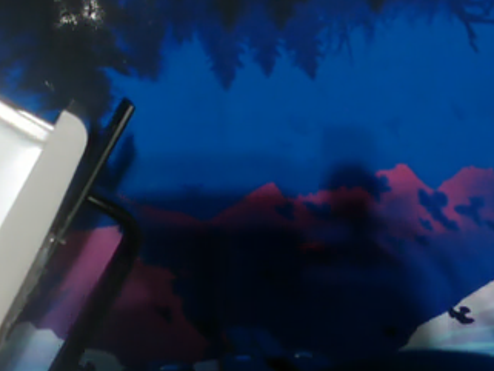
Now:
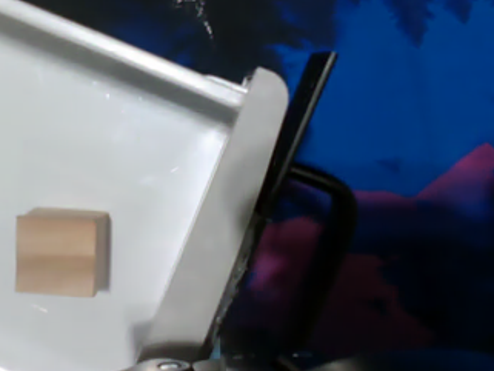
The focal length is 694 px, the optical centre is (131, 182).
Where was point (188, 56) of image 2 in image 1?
[22, 67]
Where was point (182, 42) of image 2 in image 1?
[21, 50]
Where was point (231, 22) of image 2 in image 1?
[69, 40]
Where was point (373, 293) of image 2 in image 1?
[164, 301]
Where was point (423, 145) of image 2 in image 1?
[221, 176]
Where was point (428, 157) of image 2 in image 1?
[224, 188]
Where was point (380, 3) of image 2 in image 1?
[201, 47]
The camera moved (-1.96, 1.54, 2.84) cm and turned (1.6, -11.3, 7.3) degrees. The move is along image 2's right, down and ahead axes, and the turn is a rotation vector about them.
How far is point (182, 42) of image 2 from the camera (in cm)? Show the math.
Same point in image 1: (21, 50)
Lens distortion: small
Without the rotation = (21, 50) rotated by (-1.6, 11.3, -7.3) degrees = (144, 78)
Disparity in x = 144 - 182 = -38 px
Pixels from centre = 144 - 131 = 13 px
Depth = (focal length * move right - pixels from centre * move ahead) / disparity = (694 * (-1.96) - 13 * 2.84) / (-38) = (-1360.24 - 36.92) / (-38) = -1397.16 / (-38) = 36.8 cm
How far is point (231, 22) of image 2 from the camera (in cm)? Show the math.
Same point in image 1: (69, 40)
Lens distortion: small
Without the rotation = (69, 40) rotated by (-1.6, 11.3, -7.3) degrees = (190, 60)
Disparity in x = 190 - 231 = -41 px
Pixels from centre = 190 - 131 = 59 px
Depth = (focal length * move right - pixels from centre * move ahead) / disparity = (694 * (-1.96) - 59 * 2.84) / (-41) = (-1360.24 - 167.56) / (-41) = -1527.8 / (-41) = 37.3 cm
